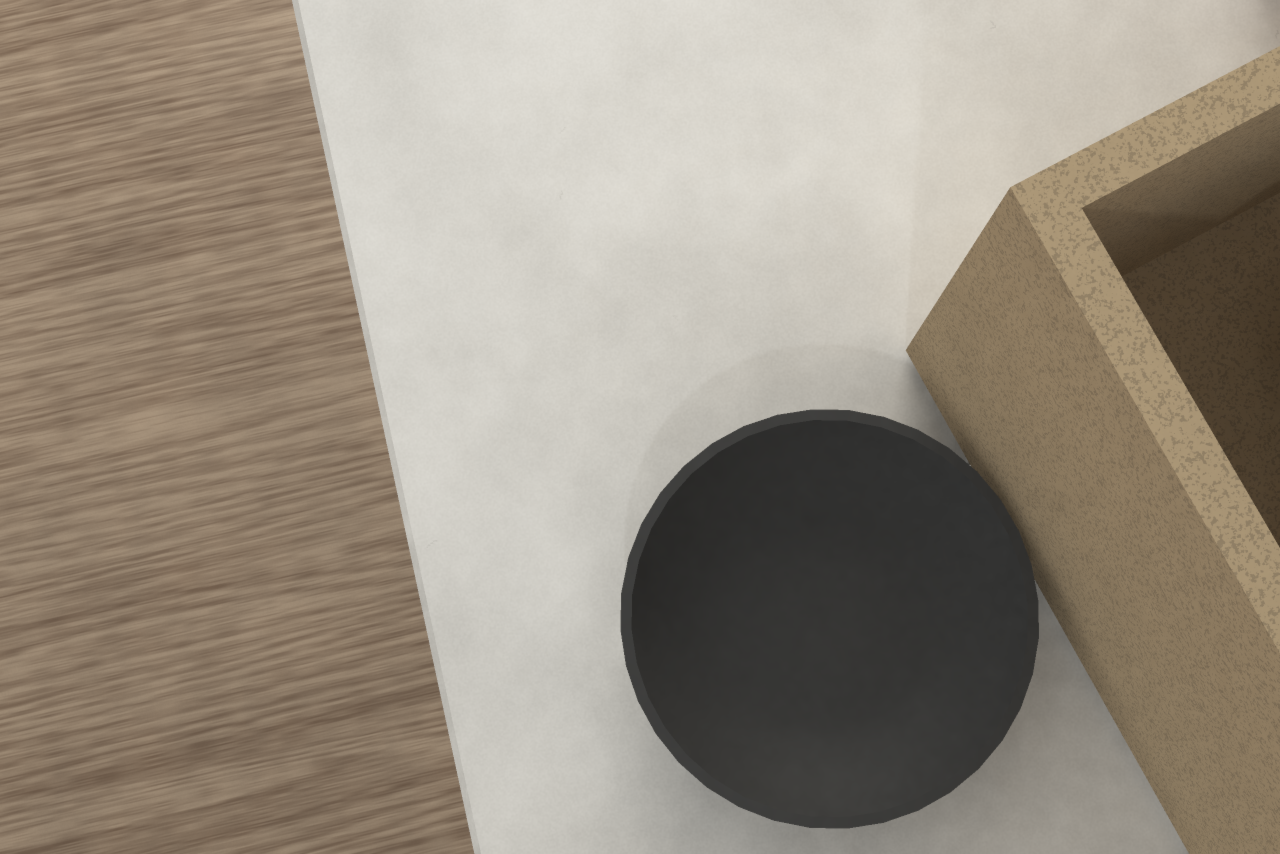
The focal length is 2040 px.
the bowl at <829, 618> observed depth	570 millimeters.
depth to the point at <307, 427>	1249 millimeters.
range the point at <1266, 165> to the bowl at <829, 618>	169 millimeters.
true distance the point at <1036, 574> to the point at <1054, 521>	52 millimeters.
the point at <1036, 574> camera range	568 millimeters.
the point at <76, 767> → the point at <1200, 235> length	843 millimeters.
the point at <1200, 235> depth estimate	586 millimeters.
